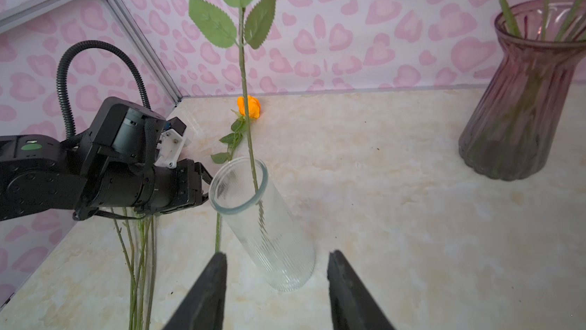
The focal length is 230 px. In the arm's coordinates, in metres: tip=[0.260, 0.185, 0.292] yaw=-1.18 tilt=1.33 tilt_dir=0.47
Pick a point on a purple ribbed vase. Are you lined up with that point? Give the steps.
Purple ribbed vase: at (523, 102)
Going straight down, the gripper lands: below the picture
Offset right in the picture: about 0.271 m
Offset up in the picture: about 0.195 m
Picture right, in the arm's axes = (cos(yaw), sin(yaw)) = (cos(-1.18), sin(-1.18)) = (0.381, -0.925)
Picture up, in the arm's axes = (-sin(yaw), cos(yaw)) = (0.925, 0.381)
Move = offset right * picture right + offset up * picture up = 0.271 * (0.381, -0.925) + 0.195 * (0.925, 0.381) = (0.284, -0.176) m
Goal = tip + move = (0.260, 0.185) + (0.284, -0.176) = (0.544, 0.009) m
Distance to move = sqrt(0.284^2 + (-0.176)^2) = 0.334 m
Lined up (within 0.02 m)? 0.334 >= 0.02, so no
